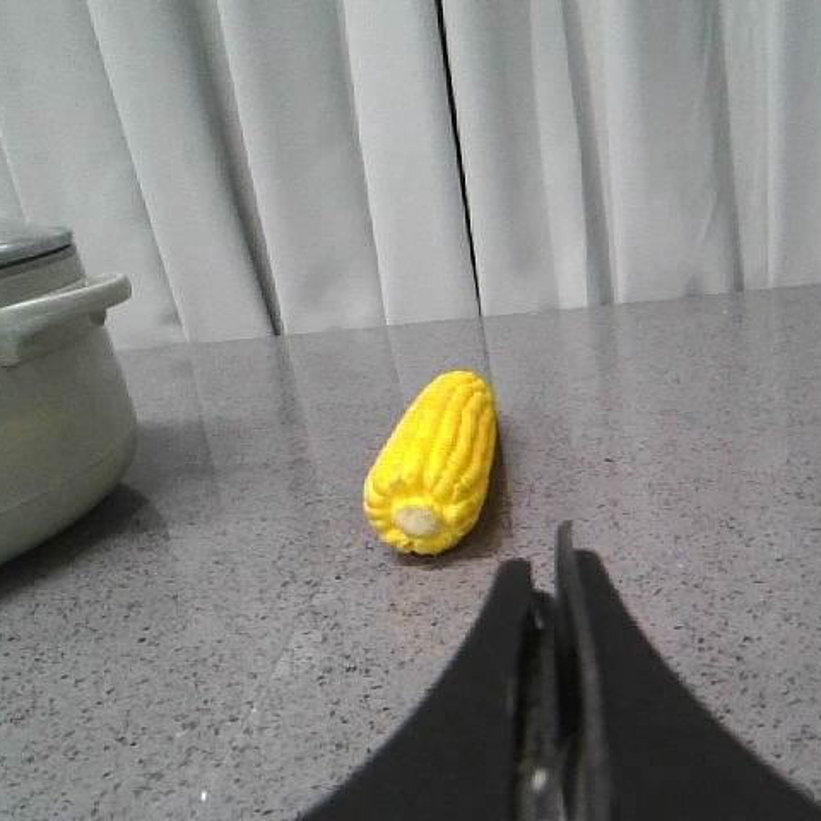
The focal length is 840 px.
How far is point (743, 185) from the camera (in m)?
0.75
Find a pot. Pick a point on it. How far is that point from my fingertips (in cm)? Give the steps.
Where the fingertips would meet: pixel (556, 621), depth ≈ 11.7 cm
Pot: pixel (64, 411), depth ≈ 39.7 cm
Ahead = object depth − fingertip depth = 39.7 − 11.7 = 28.0 cm
Right of the fingertips ≈ -22.3 cm
Down from the fingertips ≈ -2.2 cm
Total distance = √(ahead² + right² + down²) = √(28.0² + (-22.3)² + (-2.2)²) = 35.9 cm
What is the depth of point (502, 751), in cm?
7.0
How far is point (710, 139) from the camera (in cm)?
72.8
